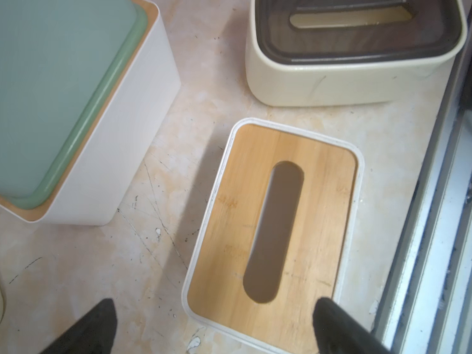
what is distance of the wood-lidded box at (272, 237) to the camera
18.9 centimetres
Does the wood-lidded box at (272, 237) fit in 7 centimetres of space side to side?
No
